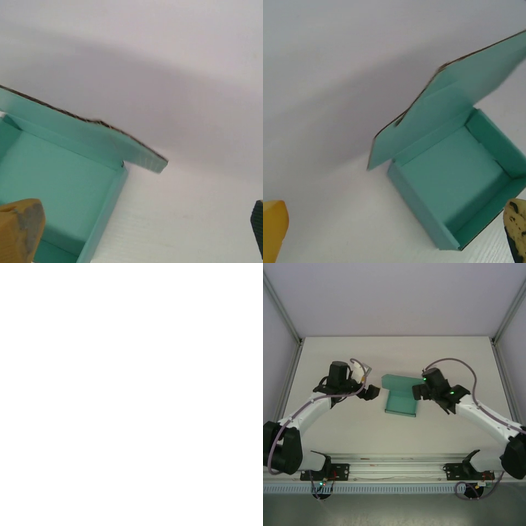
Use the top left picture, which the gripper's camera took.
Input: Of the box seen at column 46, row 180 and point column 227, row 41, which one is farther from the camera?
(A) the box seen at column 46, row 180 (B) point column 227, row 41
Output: (B) point column 227, row 41
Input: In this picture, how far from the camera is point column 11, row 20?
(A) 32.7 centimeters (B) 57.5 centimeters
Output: (A) 32.7 centimeters
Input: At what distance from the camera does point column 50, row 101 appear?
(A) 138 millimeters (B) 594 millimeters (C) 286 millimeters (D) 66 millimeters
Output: (C) 286 millimeters
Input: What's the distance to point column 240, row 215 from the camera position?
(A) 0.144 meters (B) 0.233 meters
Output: (B) 0.233 meters
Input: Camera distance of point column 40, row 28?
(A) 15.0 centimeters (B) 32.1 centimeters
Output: (B) 32.1 centimeters
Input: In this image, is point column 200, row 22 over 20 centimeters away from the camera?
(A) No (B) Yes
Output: (B) Yes
